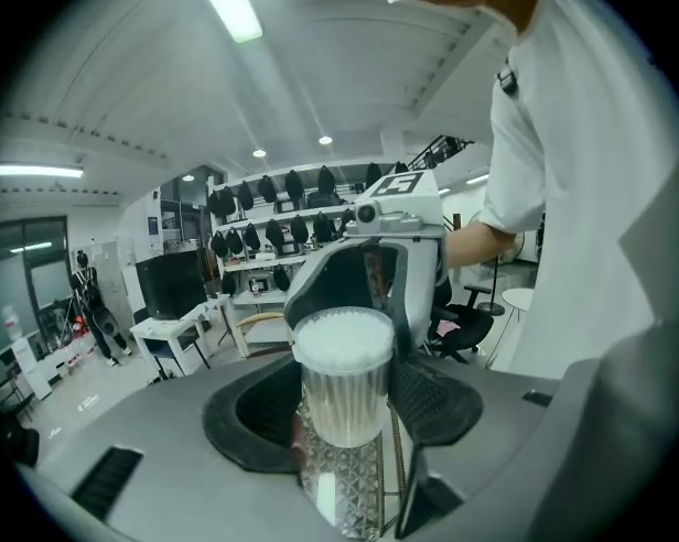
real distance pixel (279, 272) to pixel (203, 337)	1.29 metres
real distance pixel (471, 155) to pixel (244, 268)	5.51 metres
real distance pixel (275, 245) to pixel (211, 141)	1.99 metres
